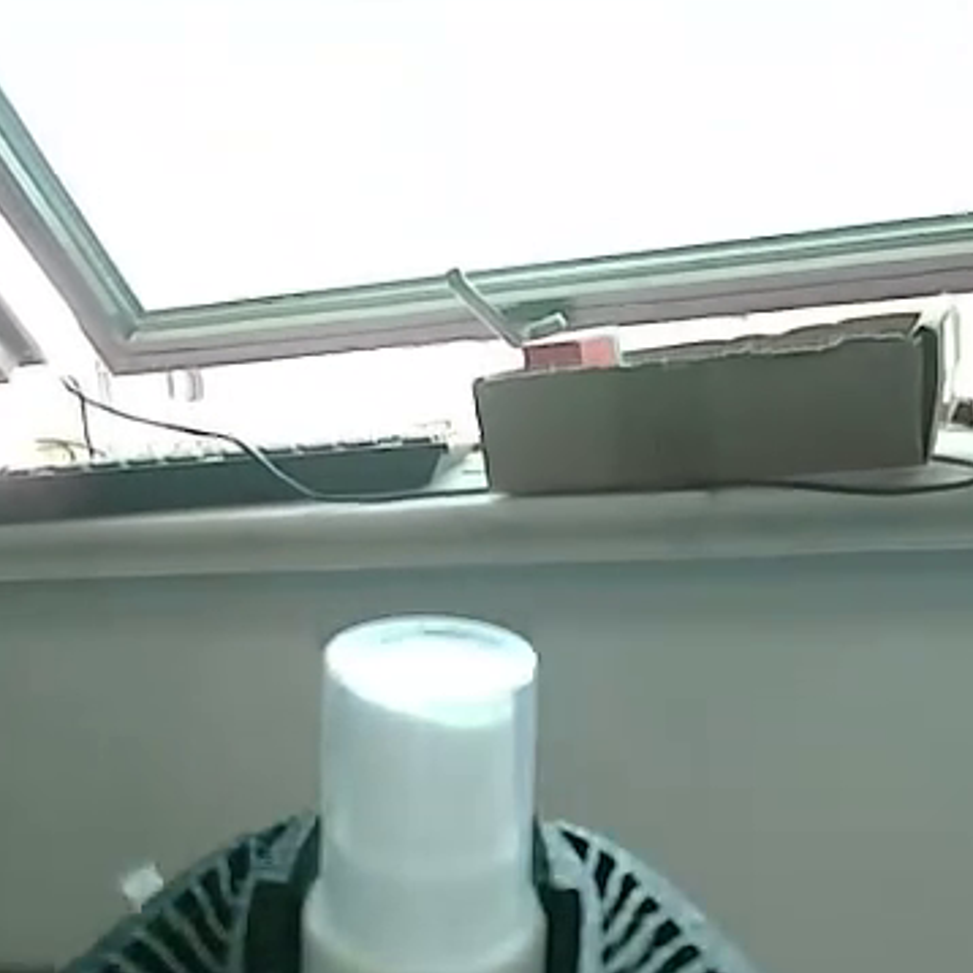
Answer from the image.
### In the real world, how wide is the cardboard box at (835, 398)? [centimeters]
Roughly 5.2 cm

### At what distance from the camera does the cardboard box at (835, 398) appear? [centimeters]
Roughly 45.0 cm

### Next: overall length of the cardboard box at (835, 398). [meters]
Roughly 0.176 m

